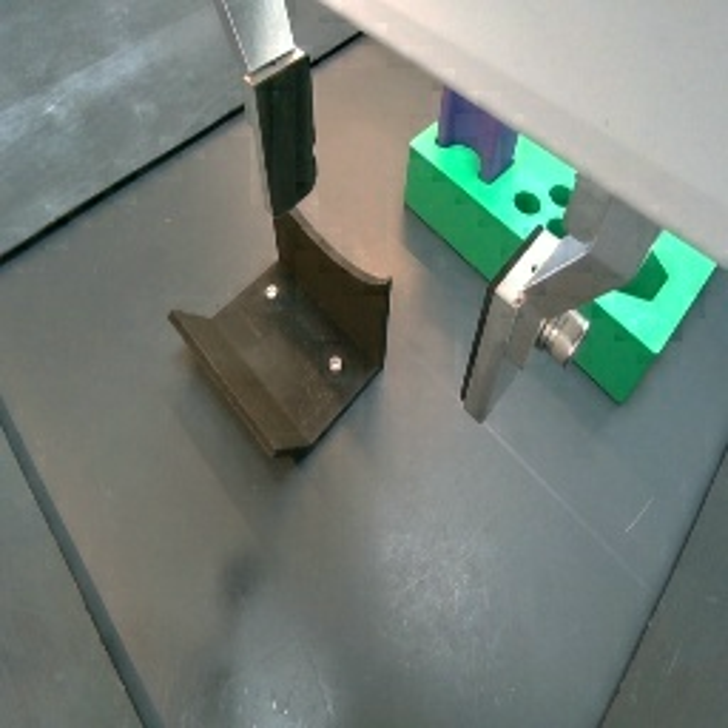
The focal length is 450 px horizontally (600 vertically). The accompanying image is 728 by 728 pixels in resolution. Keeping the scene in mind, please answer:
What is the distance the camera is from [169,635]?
10.30 inches

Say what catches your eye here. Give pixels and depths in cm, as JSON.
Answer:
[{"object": "fixture", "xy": [288, 342], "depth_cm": 34.6}]

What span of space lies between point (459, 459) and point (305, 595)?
0.409 ft

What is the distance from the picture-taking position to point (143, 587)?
0.273 meters

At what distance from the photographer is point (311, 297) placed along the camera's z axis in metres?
0.366

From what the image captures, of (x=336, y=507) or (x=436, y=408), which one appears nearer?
(x=336, y=507)

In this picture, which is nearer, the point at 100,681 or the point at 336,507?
the point at 100,681

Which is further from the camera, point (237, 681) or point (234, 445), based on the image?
point (234, 445)

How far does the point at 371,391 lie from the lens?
1.102 ft

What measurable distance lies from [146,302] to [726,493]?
1.438 ft

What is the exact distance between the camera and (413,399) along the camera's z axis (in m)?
0.333

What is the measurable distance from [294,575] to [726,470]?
294 mm

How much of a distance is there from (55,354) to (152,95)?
0.221 m

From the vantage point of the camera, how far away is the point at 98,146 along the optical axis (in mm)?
420

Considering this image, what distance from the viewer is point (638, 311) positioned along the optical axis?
306mm

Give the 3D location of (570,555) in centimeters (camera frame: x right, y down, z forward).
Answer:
(13.8, 9.3, 28.3)

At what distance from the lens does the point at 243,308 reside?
36.1 cm

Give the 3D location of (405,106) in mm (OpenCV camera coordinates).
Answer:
(55, -216, 495)
